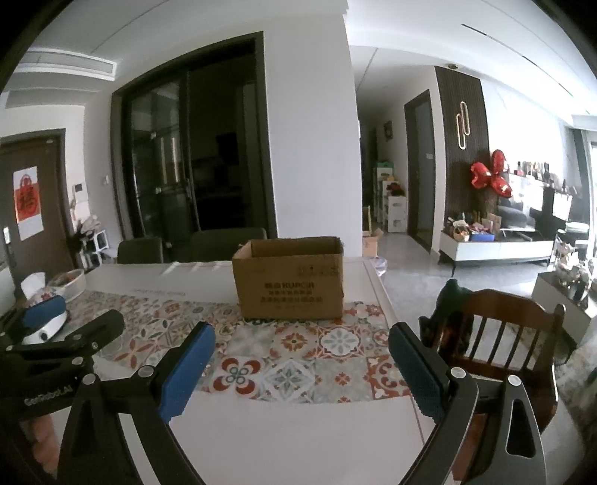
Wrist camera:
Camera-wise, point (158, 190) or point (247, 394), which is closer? Point (247, 394)
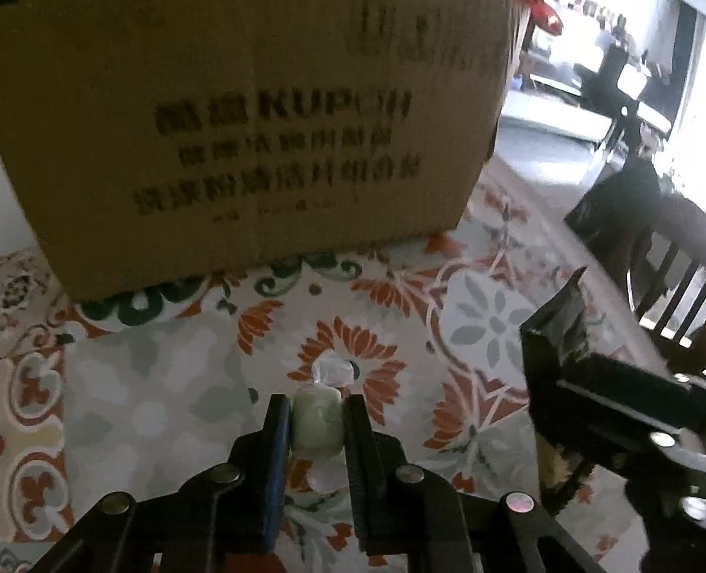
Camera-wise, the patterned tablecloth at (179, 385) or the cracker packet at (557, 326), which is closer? The cracker packet
